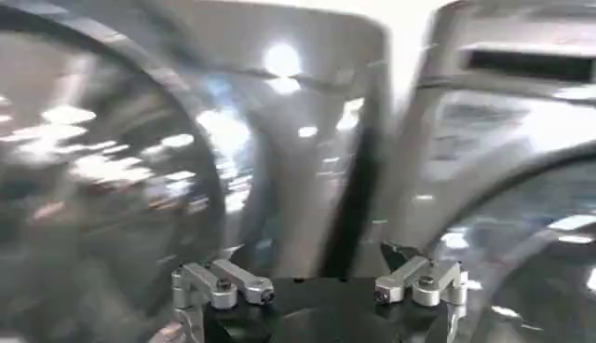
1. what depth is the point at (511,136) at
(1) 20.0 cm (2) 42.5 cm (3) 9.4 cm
2
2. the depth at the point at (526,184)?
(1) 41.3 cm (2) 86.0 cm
1
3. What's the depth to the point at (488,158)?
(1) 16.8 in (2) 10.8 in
1
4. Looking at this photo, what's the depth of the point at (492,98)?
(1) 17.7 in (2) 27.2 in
1
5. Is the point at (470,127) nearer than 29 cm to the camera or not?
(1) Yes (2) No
2
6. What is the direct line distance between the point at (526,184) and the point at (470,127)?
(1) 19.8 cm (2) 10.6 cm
2
